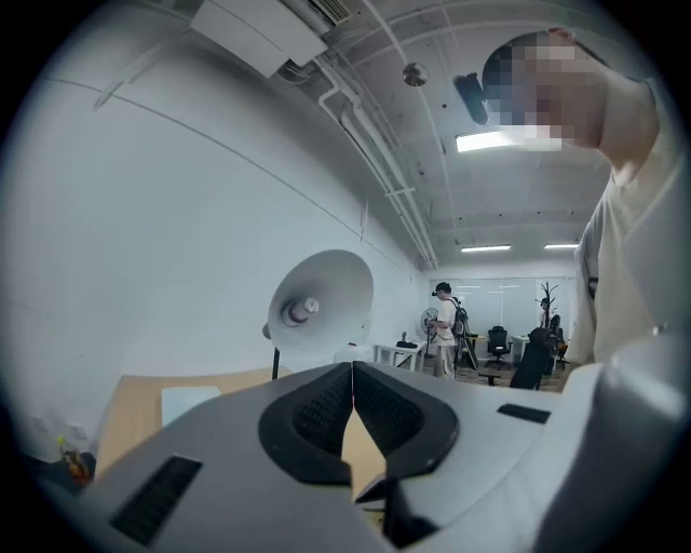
- Can you tell me whether the spot at x=327, y=361 or the spot at x=282, y=364 is closer to the camera?
- Looking at the spot at x=327, y=361 and the spot at x=282, y=364, the camera sits closer to the spot at x=282, y=364.
- I wonder if the spot at x=419, y=229 is further away from the camera than the spot at x=448, y=211.
- No
- Say whether the spot at x=456, y=211 sits closer to the lens than the spot at x=401, y=181 does.
- No
- I want to know how far the spot at x=327, y=361 is from the spot at x=456, y=211. [feet]
- Measured point to point, the spot at x=327, y=361 and the spot at x=456, y=211 are 14.2 feet apart.
- what is distance of the spot at x=336, y=287 to the camera
[feet]
- The z-distance from the camera to the spot at x=336, y=287 is 0.8 feet.
